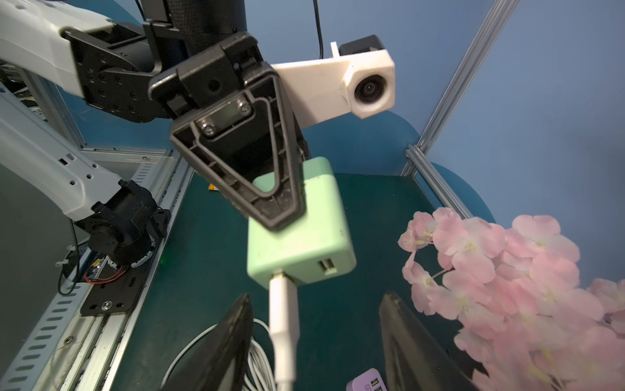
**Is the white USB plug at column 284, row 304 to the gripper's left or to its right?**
Left.

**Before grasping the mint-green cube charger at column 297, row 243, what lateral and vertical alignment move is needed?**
Left by 0.4 in, then up by 1.2 in.

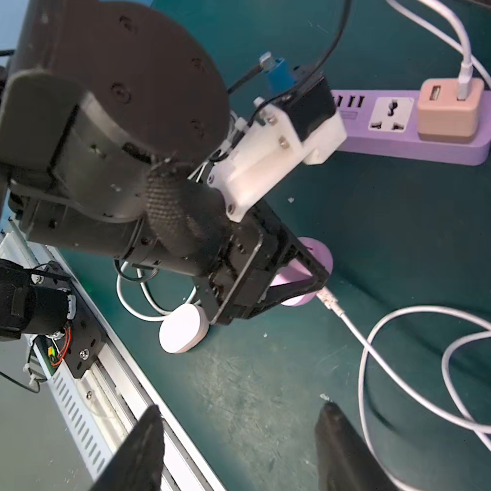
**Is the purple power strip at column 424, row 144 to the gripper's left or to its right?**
Right.

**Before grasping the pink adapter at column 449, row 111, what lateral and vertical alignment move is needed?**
Right by 6.4 in, then up by 2.2 in.

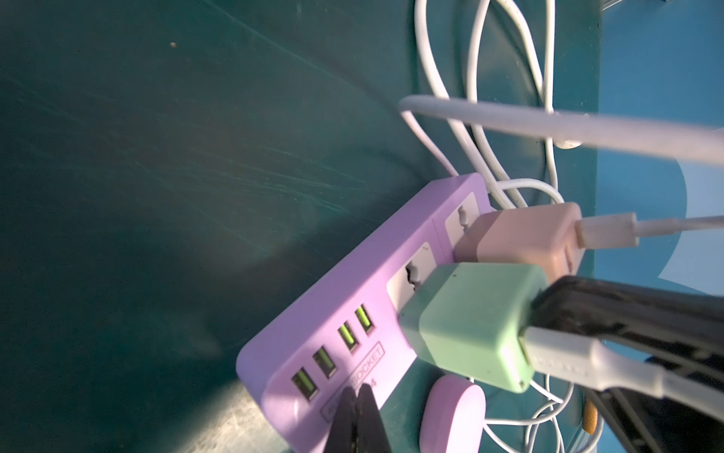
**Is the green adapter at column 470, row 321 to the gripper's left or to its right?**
Right.

